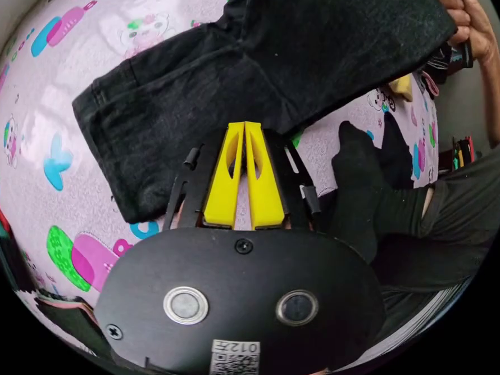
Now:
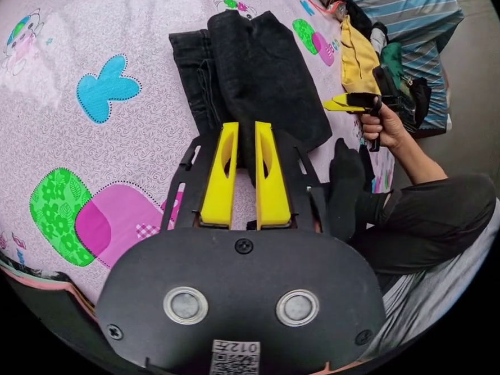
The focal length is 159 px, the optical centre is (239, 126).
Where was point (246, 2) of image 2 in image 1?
[158, 7]
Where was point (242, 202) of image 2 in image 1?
hidden
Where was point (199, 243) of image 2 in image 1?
on the gripper
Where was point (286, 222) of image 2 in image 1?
on the gripper
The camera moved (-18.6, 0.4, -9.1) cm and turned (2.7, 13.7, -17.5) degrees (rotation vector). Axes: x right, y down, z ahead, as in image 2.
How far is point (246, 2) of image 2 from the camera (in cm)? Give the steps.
Match in image 1: (158, 7)
Lens distortion: too large to triangulate
Depth ≈ 35.0 cm
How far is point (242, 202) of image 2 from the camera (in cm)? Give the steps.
Match in image 1: hidden, so can't triangulate
Depth ≈ 26.0 cm
